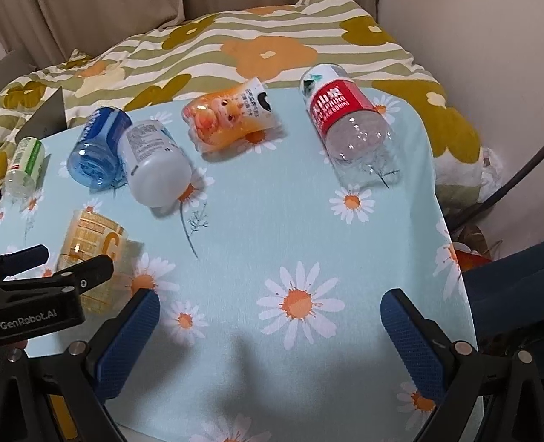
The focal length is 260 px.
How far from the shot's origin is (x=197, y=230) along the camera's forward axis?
229mm

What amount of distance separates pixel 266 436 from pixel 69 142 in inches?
19.23

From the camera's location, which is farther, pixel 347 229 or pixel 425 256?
pixel 347 229

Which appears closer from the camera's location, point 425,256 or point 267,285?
point 425,256

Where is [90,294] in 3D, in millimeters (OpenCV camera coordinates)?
(-152, 62, 175)

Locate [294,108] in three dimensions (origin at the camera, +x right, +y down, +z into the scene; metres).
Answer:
(0.027, -0.135, 0.293)

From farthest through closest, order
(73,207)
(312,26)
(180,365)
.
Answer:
1. (312,26)
2. (73,207)
3. (180,365)

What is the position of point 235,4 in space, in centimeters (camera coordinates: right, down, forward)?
(-18.3, -111.7, 99.5)

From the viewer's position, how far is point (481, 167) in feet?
1.178

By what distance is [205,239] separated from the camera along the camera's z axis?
22.4 cm

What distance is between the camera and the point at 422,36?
672 millimetres

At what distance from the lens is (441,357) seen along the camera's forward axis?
62mm

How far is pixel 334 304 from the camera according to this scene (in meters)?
0.187

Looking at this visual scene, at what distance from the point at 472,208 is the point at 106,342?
62.5cm

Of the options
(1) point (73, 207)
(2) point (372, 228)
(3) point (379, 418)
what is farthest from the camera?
(1) point (73, 207)

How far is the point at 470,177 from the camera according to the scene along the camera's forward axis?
36.3 cm

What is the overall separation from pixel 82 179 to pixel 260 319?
25.4cm

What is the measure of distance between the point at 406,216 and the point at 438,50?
83.8 cm

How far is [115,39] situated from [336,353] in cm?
168.3

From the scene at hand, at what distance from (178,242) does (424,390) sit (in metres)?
0.214

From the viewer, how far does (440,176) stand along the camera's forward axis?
36.4 cm

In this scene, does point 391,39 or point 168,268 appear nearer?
point 168,268

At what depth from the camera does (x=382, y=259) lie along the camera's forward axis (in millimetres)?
199
